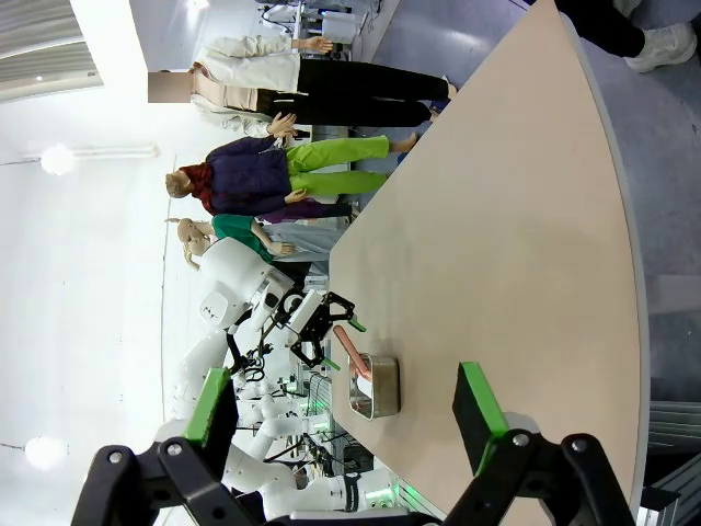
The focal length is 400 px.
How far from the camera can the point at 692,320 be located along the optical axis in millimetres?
781

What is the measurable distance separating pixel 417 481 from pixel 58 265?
5.257m

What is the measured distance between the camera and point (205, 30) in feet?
12.304

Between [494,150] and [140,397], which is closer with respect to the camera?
[494,150]

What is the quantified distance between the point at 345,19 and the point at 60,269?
14.885 feet

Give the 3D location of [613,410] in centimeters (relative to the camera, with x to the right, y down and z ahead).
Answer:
(20.8, 11.1, 25.2)

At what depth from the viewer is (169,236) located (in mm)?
4777

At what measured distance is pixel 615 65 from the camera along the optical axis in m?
1.008

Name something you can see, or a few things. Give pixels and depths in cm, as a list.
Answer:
- table [493, 219]: 44.0 cm

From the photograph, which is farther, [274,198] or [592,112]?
[274,198]

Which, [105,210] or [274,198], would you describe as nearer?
[274,198]

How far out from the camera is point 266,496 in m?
0.997

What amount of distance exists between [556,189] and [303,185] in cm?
239.7

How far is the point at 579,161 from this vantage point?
302mm

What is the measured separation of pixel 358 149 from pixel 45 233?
170.44 inches

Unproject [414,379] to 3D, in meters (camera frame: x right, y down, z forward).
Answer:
(0.107, 0.186, 0.651)

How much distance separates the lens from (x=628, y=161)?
1.014 metres

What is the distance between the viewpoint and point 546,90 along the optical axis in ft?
1.106
